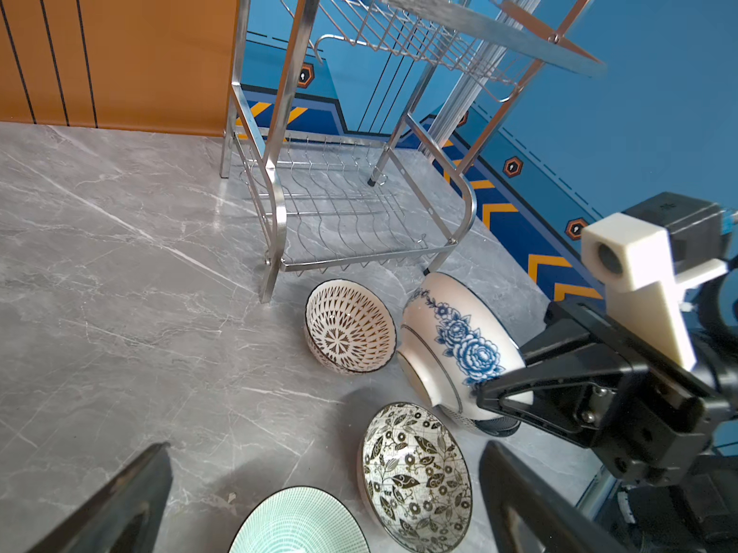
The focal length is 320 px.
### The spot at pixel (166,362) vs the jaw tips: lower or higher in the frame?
higher

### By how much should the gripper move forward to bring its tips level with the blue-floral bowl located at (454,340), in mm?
approx. 113 millimetres

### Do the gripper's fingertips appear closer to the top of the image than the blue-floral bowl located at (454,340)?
no

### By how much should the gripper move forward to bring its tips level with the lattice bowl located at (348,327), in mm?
approx. 278 millimetres

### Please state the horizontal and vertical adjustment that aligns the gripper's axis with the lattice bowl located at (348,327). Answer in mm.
right 27 millimetres, then down 149 millimetres

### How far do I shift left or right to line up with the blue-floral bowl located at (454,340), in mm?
right 85 millimetres

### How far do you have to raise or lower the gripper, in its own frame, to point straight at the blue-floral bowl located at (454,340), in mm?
down 44 millimetres

